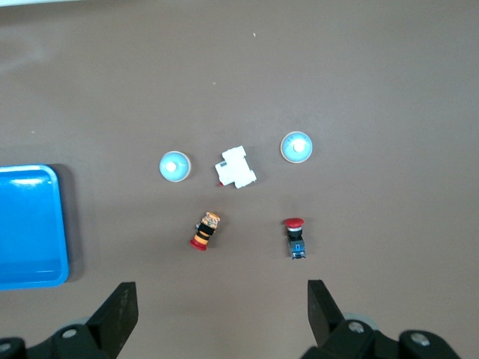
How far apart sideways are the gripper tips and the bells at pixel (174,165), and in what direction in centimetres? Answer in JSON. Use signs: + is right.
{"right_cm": -12}
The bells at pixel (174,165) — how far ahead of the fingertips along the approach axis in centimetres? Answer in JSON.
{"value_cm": 42}
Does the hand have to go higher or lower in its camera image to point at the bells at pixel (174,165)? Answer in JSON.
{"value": "up"}
